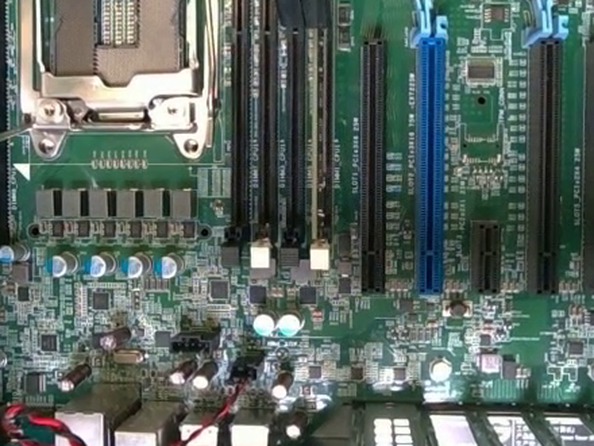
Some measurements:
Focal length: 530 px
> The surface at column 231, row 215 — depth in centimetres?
~20.0 centimeters
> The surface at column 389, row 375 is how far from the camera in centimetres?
~19.9 centimeters
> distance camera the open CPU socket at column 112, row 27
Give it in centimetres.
~20.3 centimeters
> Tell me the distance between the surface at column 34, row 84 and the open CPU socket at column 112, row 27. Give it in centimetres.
~3.7 centimeters
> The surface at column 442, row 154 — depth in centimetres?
~18.3 centimeters
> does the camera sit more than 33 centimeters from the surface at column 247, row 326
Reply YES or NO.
NO
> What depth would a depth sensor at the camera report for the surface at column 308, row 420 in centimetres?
~20.3 centimeters
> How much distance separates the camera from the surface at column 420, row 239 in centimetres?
~18.9 centimeters
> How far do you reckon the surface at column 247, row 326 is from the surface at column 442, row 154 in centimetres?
~9.6 centimeters
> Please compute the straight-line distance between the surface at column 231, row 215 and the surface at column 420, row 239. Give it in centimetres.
~7.0 centimeters
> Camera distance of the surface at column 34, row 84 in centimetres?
~20.7 centimeters
